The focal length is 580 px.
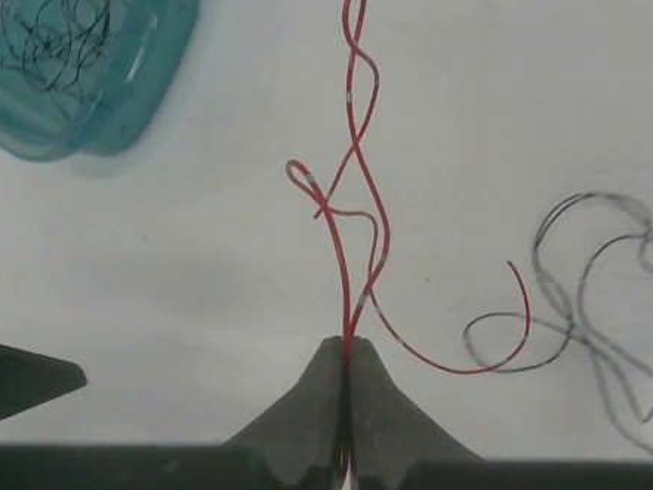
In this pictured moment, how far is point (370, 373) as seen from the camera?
11.4cm

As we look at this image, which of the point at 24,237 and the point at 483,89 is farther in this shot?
the point at 24,237

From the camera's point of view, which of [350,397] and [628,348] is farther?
[628,348]

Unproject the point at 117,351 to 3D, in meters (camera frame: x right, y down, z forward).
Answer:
(-0.190, 0.097, 0.525)

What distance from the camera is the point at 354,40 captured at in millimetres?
468

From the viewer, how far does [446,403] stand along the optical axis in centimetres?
37.6

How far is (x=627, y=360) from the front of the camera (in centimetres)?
33.1

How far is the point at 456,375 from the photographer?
37.7 cm

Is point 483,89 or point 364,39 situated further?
point 364,39

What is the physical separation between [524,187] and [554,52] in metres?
0.09

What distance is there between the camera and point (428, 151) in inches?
16.47

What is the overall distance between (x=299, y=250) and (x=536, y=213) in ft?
0.59

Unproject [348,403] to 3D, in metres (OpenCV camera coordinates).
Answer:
(0.004, 0.027, 0.098)

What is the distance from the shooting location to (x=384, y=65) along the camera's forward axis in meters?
0.45

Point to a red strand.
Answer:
(354, 150)

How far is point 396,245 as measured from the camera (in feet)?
1.37

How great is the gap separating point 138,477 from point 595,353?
14.06 inches

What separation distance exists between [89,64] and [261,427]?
0.61 meters
